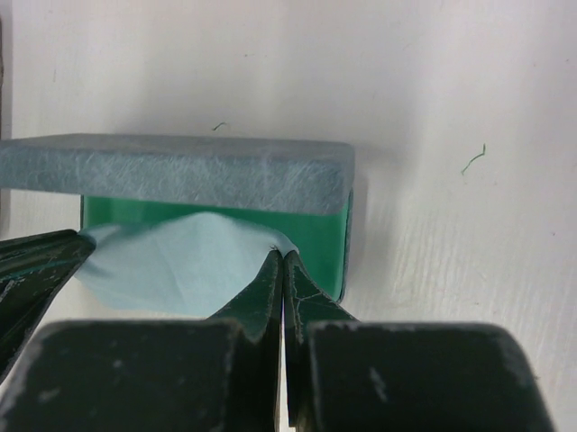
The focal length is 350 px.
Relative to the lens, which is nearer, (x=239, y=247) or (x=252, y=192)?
(x=252, y=192)

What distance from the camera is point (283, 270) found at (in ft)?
0.389

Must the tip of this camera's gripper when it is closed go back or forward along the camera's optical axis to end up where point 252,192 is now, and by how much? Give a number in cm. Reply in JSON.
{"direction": "back", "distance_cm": 3.4}

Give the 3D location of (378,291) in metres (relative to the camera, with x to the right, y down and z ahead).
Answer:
(0.048, 0.040, 0.189)

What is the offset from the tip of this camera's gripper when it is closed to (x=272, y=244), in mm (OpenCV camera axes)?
(-5, -5, 5)

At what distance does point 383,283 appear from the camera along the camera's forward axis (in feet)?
0.617

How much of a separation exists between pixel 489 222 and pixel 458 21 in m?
0.099

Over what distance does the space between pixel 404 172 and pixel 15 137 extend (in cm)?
25.7

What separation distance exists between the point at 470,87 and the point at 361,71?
53 mm

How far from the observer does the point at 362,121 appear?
184 millimetres

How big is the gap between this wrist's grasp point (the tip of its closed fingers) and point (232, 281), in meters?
0.041

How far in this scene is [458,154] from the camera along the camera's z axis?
0.570 ft

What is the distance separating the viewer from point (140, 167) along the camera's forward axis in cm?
12.4

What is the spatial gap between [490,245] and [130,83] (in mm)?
224

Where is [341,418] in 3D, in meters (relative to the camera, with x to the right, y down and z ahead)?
(0.004, 0.017, 0.029)

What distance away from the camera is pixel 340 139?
18.7cm

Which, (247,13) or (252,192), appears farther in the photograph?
(247,13)

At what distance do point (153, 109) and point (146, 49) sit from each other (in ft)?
0.119

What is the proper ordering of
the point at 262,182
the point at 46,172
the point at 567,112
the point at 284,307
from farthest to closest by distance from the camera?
the point at 567,112
the point at 46,172
the point at 262,182
the point at 284,307

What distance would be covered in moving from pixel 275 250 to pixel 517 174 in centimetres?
12.3

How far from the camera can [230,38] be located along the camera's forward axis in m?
0.197

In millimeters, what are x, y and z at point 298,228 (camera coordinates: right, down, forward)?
(6, 6, 188)

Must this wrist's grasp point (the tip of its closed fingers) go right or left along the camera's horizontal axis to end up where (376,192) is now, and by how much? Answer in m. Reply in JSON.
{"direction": "right", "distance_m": 0.048}

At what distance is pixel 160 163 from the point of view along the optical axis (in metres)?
0.122

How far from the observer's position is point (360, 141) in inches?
7.28

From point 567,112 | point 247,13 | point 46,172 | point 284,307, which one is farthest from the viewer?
point 247,13

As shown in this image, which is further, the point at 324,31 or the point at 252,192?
the point at 324,31
